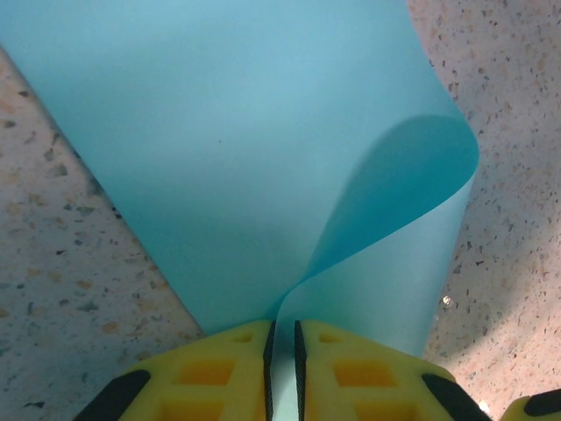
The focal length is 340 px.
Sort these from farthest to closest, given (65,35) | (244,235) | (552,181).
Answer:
(552,181) > (244,235) > (65,35)

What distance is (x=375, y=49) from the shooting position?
0.311 feet

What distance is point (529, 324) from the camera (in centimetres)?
14.9

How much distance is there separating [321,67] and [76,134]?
0.060 metres

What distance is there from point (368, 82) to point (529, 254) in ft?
0.351

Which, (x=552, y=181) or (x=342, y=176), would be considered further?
(x=552, y=181)

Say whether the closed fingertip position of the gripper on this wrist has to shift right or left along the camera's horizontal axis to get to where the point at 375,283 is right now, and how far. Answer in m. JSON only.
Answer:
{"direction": "right", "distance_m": 0.028}

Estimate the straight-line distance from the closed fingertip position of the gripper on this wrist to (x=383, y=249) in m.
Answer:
0.040

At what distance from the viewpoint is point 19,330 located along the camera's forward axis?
0.069m

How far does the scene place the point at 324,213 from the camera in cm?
9.5

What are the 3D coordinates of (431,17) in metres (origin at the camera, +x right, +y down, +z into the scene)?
(0.046, -0.058, 0.103)

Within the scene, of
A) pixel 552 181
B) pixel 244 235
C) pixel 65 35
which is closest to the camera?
pixel 65 35

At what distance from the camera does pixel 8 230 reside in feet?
0.216

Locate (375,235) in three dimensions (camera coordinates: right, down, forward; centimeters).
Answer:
(2.9, 0.8, 10.4)

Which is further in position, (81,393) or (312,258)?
(312,258)

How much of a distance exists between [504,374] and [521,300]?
0.108 feet

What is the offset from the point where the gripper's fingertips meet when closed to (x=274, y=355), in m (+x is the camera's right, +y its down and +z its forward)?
(-0.003, 0.006, 0.001)

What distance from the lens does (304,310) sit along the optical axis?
0.096m

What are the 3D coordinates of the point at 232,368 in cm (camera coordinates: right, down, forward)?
(-0.9, 3.1, 6.7)

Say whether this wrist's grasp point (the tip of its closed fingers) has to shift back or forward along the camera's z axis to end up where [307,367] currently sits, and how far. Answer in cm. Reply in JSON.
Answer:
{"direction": "back", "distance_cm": 2.8}

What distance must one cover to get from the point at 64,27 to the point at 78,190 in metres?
0.032

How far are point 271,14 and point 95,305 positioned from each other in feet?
0.257

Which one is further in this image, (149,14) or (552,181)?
(552,181)

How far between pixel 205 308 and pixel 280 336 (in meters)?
0.024

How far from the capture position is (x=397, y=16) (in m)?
0.097

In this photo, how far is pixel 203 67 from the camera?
0.252 feet

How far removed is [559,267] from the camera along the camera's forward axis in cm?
15.3
